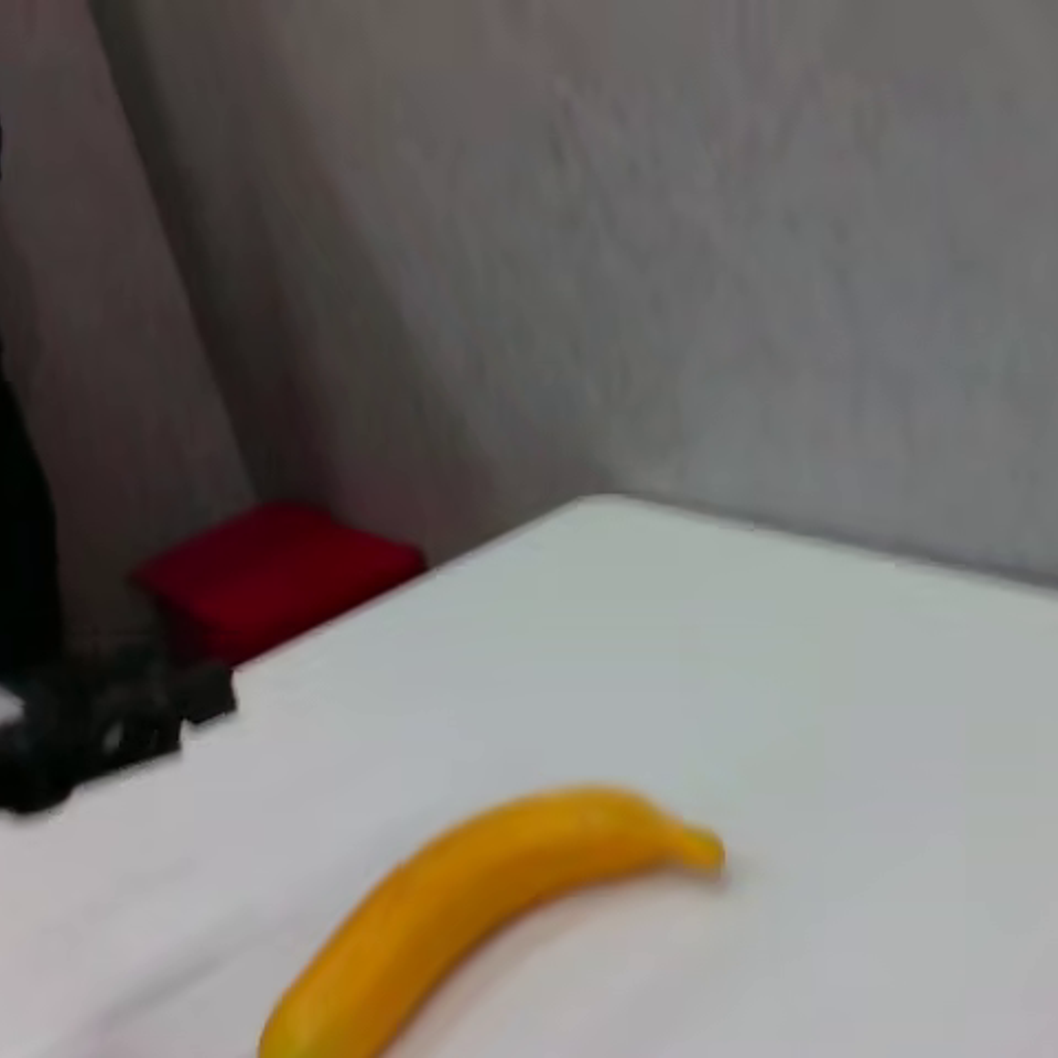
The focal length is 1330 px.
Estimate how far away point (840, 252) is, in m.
0.681
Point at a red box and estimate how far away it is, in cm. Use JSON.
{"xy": [270, 574], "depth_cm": 134.3}
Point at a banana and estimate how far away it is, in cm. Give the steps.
Pixel: (538, 847)
Edges: (270, 1019), (660, 810)
Size in the image = √((660 - 270)² + (1019 - 810)²) = 442 px
Real size ≈ 16.3 cm
Distance = focal length · real size / size in the image = 1330 · 16.3 / 442 = 49.0 cm
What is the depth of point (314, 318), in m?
1.241
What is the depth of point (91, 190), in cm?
139.3
